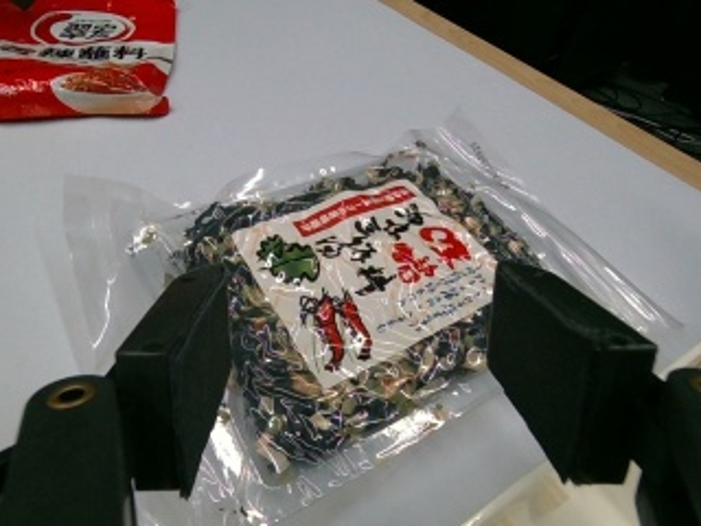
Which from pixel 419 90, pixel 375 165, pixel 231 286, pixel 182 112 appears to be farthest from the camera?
pixel 419 90

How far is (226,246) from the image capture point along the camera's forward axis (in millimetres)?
244

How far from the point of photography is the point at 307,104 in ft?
1.22

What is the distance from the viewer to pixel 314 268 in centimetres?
24.1

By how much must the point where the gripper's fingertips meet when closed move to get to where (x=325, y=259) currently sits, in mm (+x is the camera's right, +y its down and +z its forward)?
(-15, -8, 133)

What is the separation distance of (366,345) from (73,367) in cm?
13.5

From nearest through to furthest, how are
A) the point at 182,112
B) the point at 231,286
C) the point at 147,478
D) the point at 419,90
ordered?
1. the point at 147,478
2. the point at 231,286
3. the point at 182,112
4. the point at 419,90

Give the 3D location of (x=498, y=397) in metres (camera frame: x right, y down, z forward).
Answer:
(0.065, 0.060, 0.215)

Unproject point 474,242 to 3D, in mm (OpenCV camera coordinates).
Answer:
(68, -12, 268)

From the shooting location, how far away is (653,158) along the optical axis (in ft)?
1.33

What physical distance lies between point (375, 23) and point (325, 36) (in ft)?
0.21

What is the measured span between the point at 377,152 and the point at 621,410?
11.36 inches

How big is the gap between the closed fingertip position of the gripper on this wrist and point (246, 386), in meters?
0.11

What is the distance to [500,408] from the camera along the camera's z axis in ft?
0.70

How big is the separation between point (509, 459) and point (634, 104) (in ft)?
6.66

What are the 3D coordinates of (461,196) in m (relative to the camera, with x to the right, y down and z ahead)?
(0.068, -0.041, 0.298)

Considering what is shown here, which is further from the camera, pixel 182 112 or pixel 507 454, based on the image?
pixel 182 112

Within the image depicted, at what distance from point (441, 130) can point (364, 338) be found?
7.43 inches

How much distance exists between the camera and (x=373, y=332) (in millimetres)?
223

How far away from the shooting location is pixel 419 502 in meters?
0.19

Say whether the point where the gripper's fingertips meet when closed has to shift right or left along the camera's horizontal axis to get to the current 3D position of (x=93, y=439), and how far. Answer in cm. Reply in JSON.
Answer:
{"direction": "left", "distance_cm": 3.2}

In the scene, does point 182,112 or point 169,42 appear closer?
point 182,112

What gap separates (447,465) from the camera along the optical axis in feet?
0.65

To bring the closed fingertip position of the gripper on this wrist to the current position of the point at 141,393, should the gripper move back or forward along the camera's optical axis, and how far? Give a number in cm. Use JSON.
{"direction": "back", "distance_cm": 4.7}

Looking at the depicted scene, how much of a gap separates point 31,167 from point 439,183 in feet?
0.85

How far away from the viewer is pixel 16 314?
223 mm

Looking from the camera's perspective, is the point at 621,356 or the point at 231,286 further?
the point at 231,286
